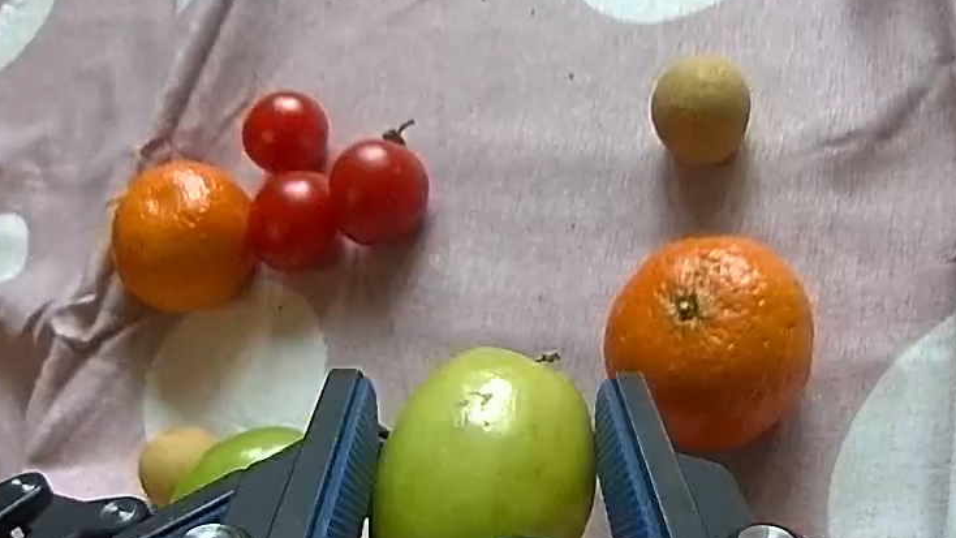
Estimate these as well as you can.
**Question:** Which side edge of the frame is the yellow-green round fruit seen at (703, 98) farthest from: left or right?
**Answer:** left

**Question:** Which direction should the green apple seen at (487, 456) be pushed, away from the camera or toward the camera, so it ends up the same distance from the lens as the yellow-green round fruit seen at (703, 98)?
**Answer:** away from the camera

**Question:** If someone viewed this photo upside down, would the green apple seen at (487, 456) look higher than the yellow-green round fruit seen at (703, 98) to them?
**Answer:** yes

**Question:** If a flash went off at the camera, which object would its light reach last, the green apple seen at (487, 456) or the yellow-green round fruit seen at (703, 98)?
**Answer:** the yellow-green round fruit

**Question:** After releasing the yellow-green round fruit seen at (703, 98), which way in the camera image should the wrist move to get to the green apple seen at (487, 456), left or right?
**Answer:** left

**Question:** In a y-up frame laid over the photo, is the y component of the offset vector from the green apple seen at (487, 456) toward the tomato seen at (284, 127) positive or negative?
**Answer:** positive

